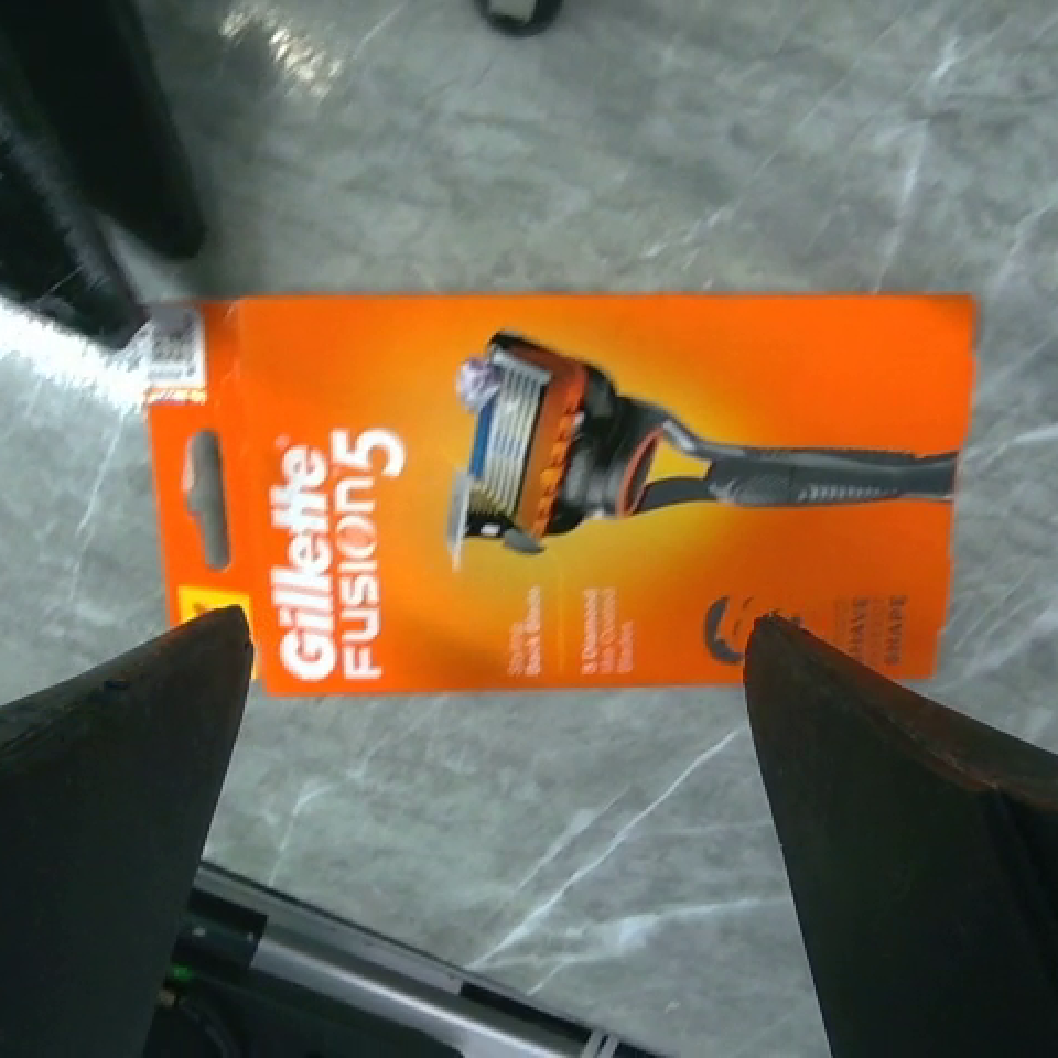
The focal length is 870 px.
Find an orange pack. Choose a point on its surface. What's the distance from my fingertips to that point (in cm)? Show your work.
Where the fingertips would meet: at (490, 631), depth ≈ 14.9 cm
Orange pack: at (512, 490), depth ≈ 21.2 cm
Forward = object depth - fingertip depth = 21.2 - 14.9 = 6.3 cm
Right of the fingertips ≈ 0.3 cm
Down from the fingertips ≈ -2.7 cm
Straight-line distance = √(forward² + right² + down²) = √(6.3² + 0.3² + (-2.7)²) = 6.9 cm
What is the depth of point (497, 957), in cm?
27.6
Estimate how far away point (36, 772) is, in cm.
8.6
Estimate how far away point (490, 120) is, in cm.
21.2
